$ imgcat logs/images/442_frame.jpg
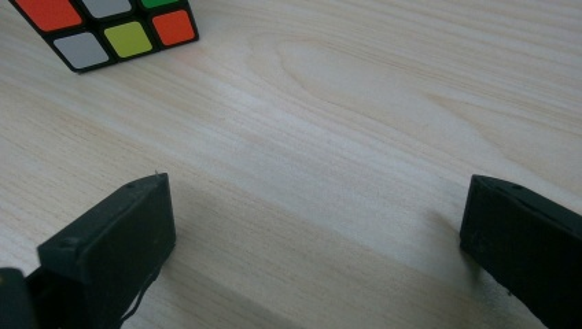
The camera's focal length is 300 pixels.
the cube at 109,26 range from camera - 11.6 cm
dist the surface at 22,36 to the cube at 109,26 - 6.2 cm
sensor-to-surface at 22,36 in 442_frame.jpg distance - 14.1 cm
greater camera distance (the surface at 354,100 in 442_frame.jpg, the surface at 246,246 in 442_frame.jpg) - the surface at 354,100 in 442_frame.jpg
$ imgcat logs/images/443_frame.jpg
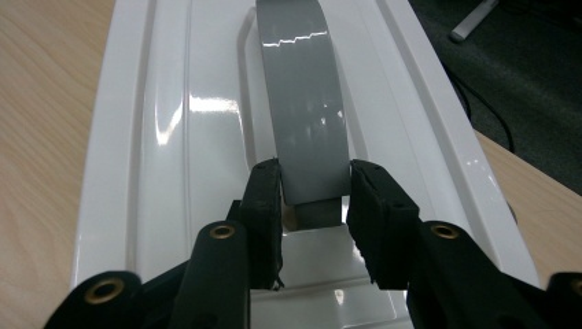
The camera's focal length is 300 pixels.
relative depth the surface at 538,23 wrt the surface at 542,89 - 23.4 cm
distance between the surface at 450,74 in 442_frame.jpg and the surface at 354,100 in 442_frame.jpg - 4.6 cm
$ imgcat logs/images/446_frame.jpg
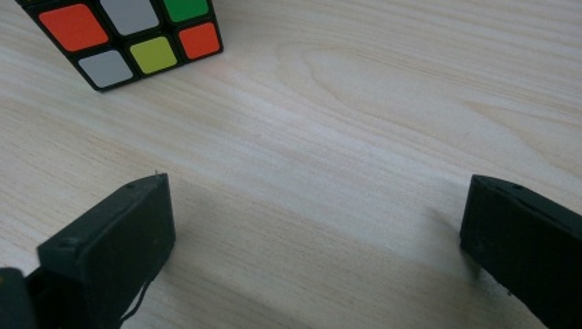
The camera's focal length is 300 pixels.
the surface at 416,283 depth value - 9.1 cm
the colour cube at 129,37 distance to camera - 10.9 cm
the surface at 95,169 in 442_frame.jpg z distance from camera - 10.9 cm
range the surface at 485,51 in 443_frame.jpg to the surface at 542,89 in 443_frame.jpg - 30.5 cm
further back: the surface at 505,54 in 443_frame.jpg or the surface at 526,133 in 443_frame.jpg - the surface at 505,54 in 443_frame.jpg
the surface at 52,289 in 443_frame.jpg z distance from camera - 20.4 cm
